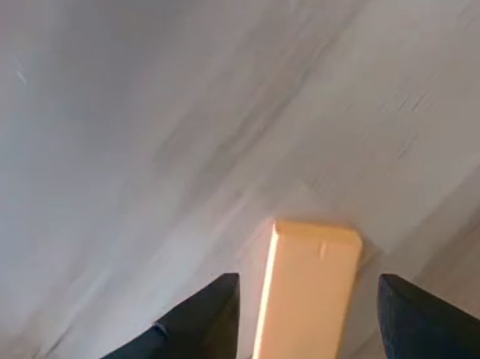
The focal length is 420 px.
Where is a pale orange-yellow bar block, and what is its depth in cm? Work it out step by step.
Location: (313, 249)
Opposite edges: (262, 299), (345, 311)
Span in the image = √((345 − 262)² + (311 − 299)²) = 84 px
Real span ≈ 2.9 cm
Depth = focal length × real span / span in the image = 420 × 2.9 / 84 = 14.5 cm
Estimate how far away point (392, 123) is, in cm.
13.8
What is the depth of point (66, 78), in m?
0.130
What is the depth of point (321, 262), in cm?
13.9
